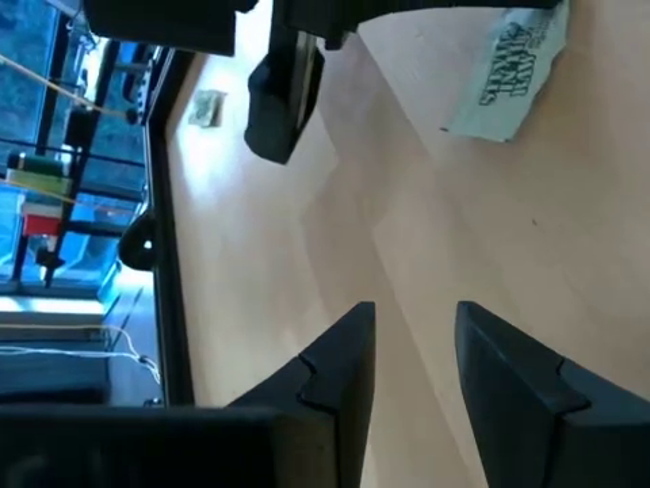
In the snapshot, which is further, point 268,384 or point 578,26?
point 578,26

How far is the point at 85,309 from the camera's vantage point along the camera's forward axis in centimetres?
423.1

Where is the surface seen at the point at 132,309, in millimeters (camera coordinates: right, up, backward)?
(-1597, -548, -3786)

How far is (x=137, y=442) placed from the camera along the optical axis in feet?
0.12

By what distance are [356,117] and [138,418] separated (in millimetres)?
218

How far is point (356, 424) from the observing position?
0.259ft

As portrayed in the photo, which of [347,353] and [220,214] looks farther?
[220,214]

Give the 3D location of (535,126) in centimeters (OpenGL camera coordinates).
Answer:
(7.3, 4.1, -14.7)

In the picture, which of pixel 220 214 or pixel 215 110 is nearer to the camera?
pixel 220 214

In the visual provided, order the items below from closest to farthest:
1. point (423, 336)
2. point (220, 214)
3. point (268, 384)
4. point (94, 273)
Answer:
point (268, 384) < point (423, 336) < point (220, 214) < point (94, 273)

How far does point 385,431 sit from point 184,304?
0.28m

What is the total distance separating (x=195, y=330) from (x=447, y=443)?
0.28 metres

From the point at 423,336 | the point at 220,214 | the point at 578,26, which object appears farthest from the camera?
the point at 220,214

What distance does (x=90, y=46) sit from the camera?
1.84m

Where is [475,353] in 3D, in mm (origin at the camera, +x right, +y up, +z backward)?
(30, -22, -86)

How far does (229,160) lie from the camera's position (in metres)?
0.37

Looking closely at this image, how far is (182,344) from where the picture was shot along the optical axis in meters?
0.40

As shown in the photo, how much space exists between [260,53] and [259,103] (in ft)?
0.64

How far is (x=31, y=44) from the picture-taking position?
2834 millimetres

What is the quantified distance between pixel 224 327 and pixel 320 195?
0.15 metres

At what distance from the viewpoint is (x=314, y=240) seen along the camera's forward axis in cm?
25.4

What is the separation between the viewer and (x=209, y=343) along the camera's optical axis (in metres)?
0.36

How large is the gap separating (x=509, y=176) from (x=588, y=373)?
3.98 inches
